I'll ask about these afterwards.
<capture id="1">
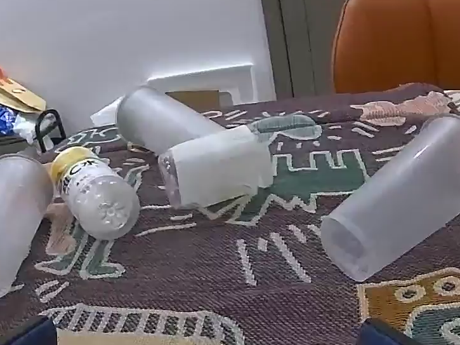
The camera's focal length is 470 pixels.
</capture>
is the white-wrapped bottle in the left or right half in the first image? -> left
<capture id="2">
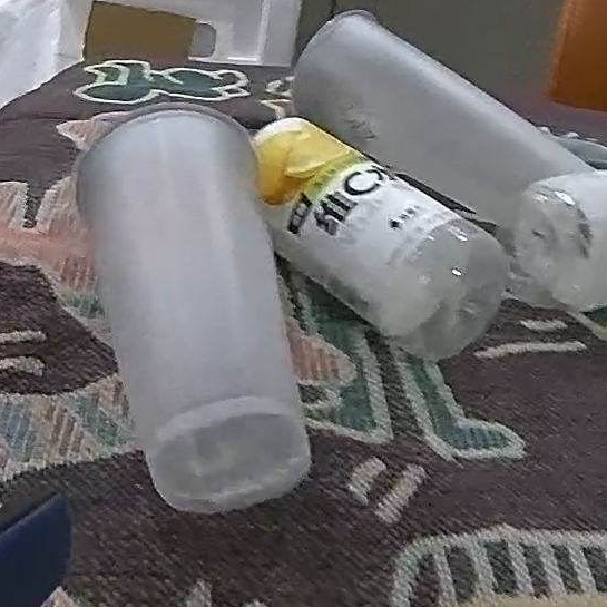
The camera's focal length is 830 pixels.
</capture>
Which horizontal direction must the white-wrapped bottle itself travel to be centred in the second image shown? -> left
